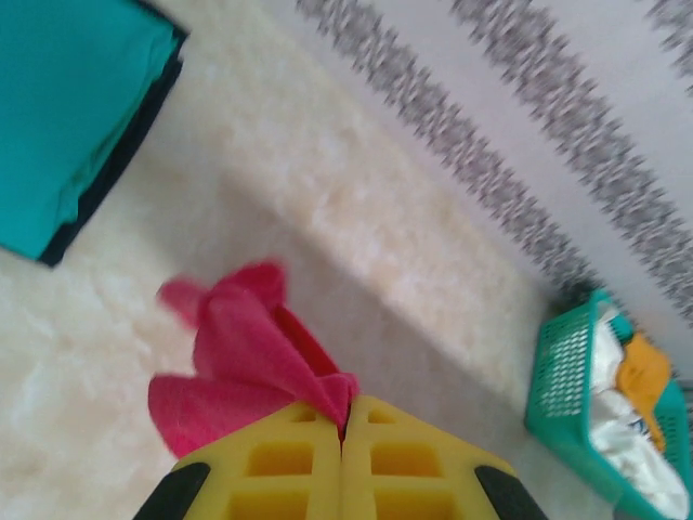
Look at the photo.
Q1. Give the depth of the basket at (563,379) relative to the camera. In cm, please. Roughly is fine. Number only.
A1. 61

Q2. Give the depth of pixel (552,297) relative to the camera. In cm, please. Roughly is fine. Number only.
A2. 75

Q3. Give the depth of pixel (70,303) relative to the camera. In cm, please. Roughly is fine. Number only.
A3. 31

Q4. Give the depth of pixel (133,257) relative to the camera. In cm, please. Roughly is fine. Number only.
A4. 35

